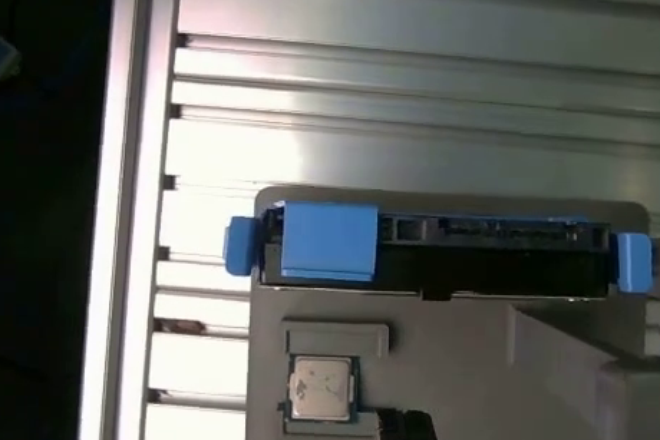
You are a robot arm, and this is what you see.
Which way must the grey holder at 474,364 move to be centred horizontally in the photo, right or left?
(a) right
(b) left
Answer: (b)
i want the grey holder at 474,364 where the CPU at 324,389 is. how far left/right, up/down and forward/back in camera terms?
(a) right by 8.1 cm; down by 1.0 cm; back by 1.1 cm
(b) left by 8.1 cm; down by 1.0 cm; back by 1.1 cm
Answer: (b)
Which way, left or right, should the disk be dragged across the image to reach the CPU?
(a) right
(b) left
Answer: (b)
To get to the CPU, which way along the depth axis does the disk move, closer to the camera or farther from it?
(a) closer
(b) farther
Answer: (b)
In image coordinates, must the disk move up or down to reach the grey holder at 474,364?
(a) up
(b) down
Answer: (b)
